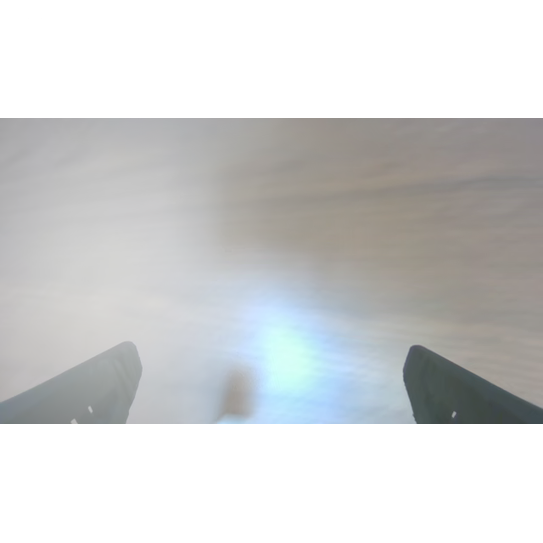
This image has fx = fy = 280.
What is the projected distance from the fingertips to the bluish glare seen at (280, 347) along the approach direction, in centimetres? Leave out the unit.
10.4
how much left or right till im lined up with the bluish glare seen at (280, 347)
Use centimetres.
right by 0.6
